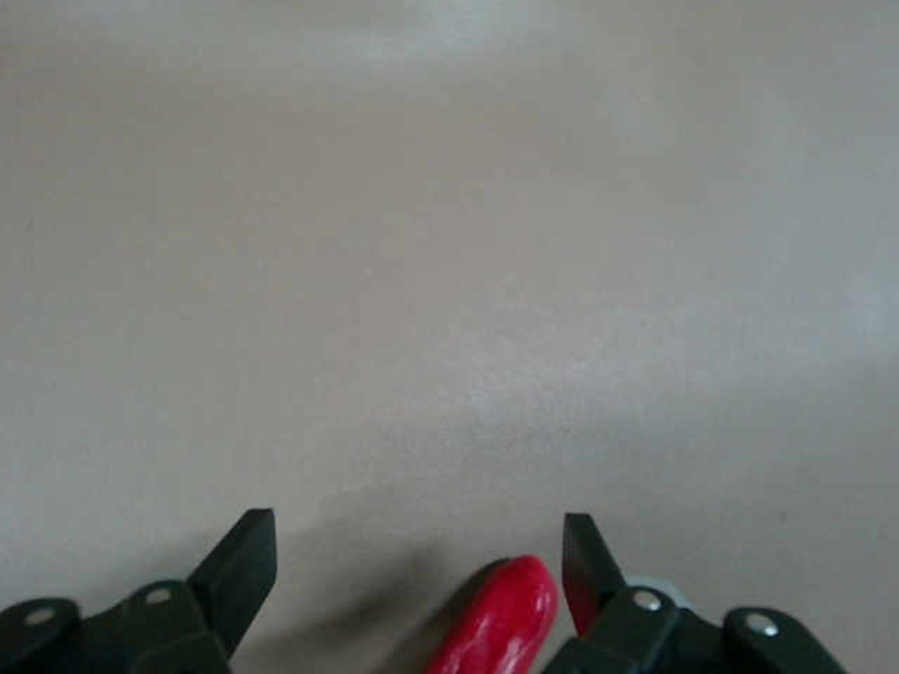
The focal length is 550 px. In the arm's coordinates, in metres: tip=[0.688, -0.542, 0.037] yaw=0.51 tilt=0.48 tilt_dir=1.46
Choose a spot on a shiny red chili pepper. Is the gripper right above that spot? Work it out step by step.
Shiny red chili pepper: pixel (500, 621)
Spot straight below the gripper: (397, 542)
Gap right in the picture ≈ 0.031 m
Gap up in the picture ≈ -0.024 m
Picture right, in the arm's axes = (cos(yaw), sin(yaw)) = (cos(0.51), sin(0.51)) = (0.873, 0.488)
Picture up, in the arm's axes = (-sin(yaw), cos(yaw)) = (-0.488, 0.873)
Move = gap right × picture right + gap up × picture up = 0.031 × (0.873, 0.488) + (-0.024) × (-0.488, 0.873) = (0.039, -0.006) m
Goal = tip + move = (0.688, -0.542) + (0.039, -0.006) = (0.727, -0.548) m
Distance to move = √(0.039² + (-0.006)²) = 0.039 m
Lined up (within 0.02 m)? 0.039 ≥ 0.02, so no
